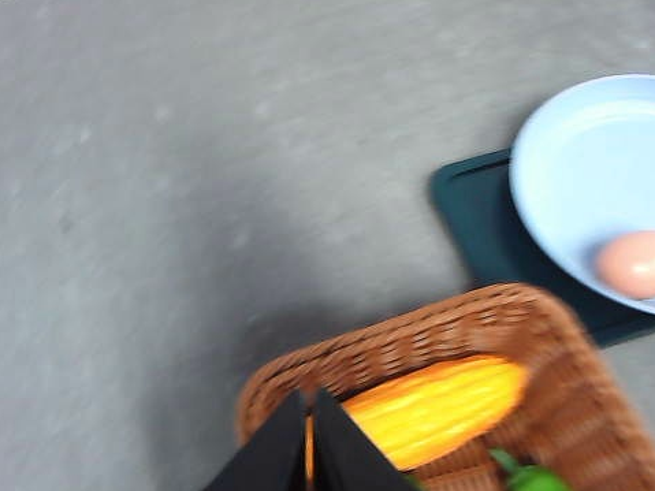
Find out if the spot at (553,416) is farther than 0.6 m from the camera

No.

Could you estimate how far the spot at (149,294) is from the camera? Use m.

0.442 m.

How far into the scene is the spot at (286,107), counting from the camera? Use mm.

530 mm.

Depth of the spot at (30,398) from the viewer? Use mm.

404 mm.

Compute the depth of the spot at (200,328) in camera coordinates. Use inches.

16.8 in.

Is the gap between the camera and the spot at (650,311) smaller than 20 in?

Yes.

